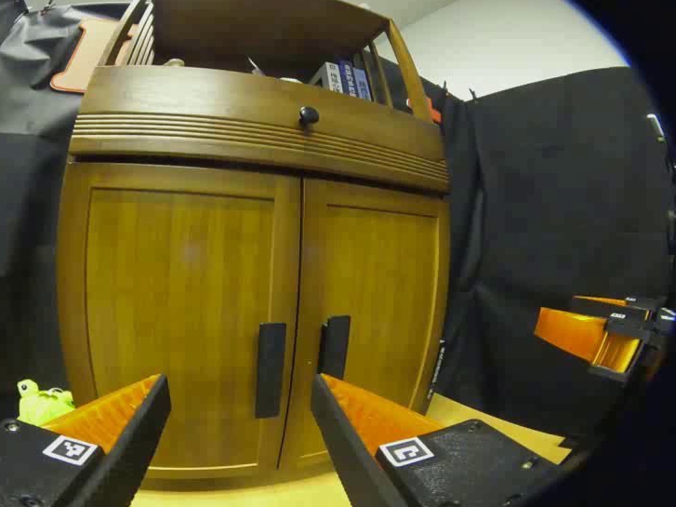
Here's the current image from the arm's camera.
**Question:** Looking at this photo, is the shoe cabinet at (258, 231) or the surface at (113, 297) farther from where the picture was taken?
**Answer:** shoe cabinet at (258, 231)

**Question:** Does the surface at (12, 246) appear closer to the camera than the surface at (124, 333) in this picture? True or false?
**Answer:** false

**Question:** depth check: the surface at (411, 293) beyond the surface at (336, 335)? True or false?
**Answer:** true

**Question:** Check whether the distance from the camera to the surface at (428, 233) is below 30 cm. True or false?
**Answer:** false

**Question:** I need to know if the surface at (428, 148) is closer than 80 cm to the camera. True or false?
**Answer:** true

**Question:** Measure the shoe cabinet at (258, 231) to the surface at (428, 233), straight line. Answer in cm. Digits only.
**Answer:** 25.9

